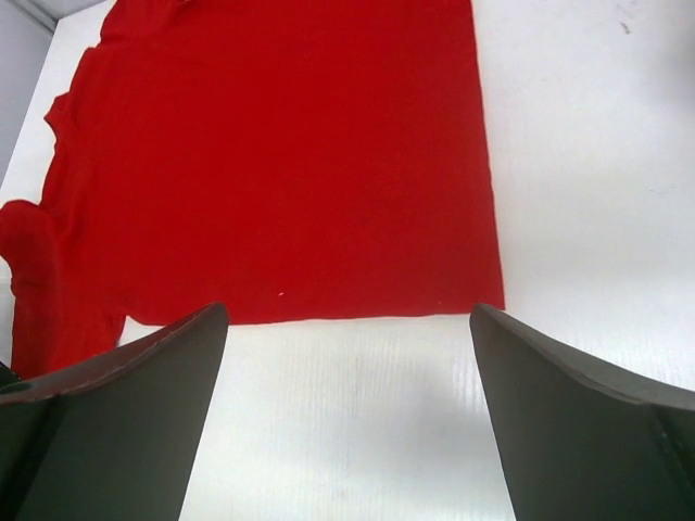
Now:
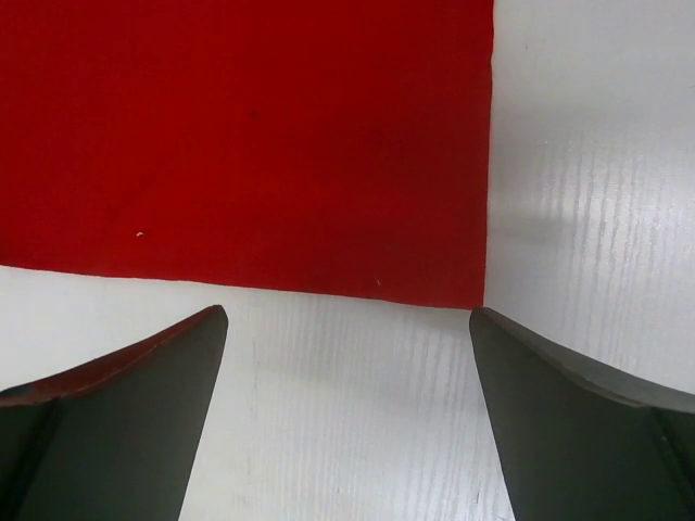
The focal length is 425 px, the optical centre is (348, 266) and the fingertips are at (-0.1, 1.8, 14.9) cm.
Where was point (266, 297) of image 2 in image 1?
[366, 330]
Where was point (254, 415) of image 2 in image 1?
[354, 414]
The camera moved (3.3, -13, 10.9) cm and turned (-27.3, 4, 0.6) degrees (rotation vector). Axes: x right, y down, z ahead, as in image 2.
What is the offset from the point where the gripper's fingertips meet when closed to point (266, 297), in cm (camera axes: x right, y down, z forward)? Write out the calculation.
In image 1: (366, 330)
Lens distortion: small
Corrected for the turn = (366, 330) rotated by (27.3, -4, -0.6) degrees = (335, 122)
Disparity in y = 122 - 297 = -175 px
Pixels from centre = 122 - 266 = -144 px
Depth = (focal length * move down - pixels from centre * move ahead) / disparity = (425 * (-13) - (-144) * 10.9) / (-175) = (-5525 - (-1569.6)) / (-175) = -3955.4 / (-175) = 22.6 cm
Right of the camera = (x - centre x) * depth / focal length = (266 - 348) * 22.6 / 425 = -4.4 cm
Down from the camera = (y - centre y) * depth / focal length = (297 - 266) * 22.6 / 425 = 1.6 cm
Offset = (right, down, depth) - fingertips = (-4.4, 1.6, 22.6) - (-0.1, 1.8, 14.9) = (-4.3, -0.2, 7.7) cm
Between the fingers? no
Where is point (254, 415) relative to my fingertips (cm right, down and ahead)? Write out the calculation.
In image 1: (354, 414)
Lens distortion: small
Corrected for the turn = (354, 414) rotated by (27.3, -4, -0.6) degrees = (325, 206)
Disparity in y = 206 - 415 = -209 px
Pixels from centre = 206 - 266 = -60 px
Depth = (focal length * move down - pixels from centre * move ahead) / disparity = (425 * (-13) - (-60) * 10.9) / (-209) = (-5525 - (-654)) / (-209) = -4871 / (-209) = 23.3 cm
Right of the camera = (x - centre x) * depth / focal length = (254 - 348) * 23.3 / 425 = -5.2 cm
Down from the camera = (y - centre y) * depth / focal length = (415 - 266) * 23.3 / 425 = 8.2 cm
Offset = (right, down, depth) - fingertips = (-5.2, 8.2, 23.3) - (-0.1, 1.8, 14.9) = (-5.1, 6.4, 8.4) cm
Between the fingers? no
